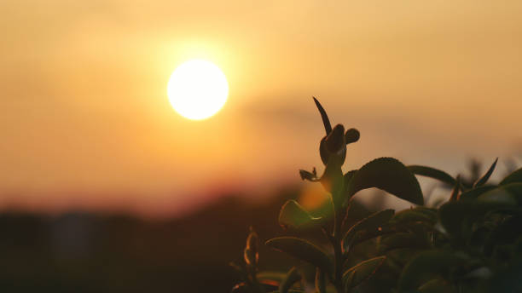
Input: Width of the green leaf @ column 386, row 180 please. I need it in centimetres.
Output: 2.0 cm
